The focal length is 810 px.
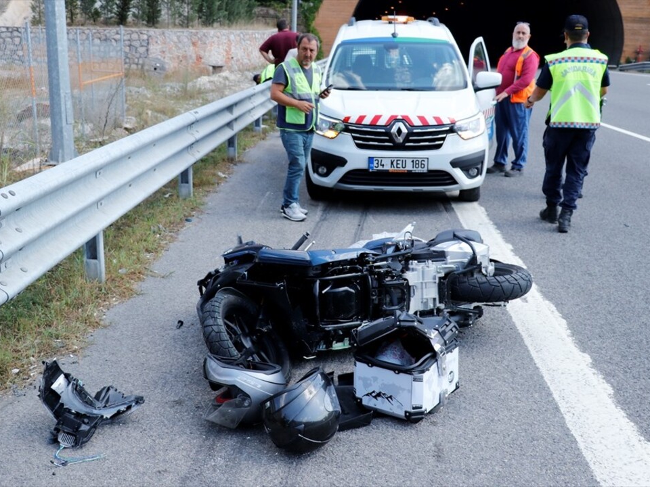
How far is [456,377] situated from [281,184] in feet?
19.8

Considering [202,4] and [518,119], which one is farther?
[202,4]

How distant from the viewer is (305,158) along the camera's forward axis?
8482 millimetres

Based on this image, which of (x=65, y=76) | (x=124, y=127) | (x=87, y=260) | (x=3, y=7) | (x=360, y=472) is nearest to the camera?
(x=360, y=472)

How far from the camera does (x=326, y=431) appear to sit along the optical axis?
3623mm

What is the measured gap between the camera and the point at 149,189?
271 inches

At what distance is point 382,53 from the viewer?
392 inches

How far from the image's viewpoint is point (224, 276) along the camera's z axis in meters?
4.57

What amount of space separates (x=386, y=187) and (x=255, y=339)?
4373mm

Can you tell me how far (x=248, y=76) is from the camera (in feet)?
95.4

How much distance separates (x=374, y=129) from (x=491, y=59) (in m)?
45.0

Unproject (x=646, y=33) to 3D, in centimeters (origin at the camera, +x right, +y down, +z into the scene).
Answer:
(1795, -1173, 4589)

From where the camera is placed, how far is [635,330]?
17.2 ft

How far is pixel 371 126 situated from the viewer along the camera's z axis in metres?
8.53

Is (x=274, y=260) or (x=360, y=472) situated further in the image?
(x=274, y=260)

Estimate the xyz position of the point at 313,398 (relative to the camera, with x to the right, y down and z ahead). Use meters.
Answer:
(-0.05, 0.70, 3.65)

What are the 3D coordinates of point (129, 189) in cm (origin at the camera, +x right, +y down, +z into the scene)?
(-156, -43, 645)

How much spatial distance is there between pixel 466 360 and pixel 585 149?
405cm

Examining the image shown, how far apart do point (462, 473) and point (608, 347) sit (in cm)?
186

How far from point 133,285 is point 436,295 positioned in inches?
90.8

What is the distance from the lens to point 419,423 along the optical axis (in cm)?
397

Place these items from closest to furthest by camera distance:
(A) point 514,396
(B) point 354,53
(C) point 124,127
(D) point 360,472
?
(D) point 360,472 → (A) point 514,396 → (B) point 354,53 → (C) point 124,127

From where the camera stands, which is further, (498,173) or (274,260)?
(498,173)
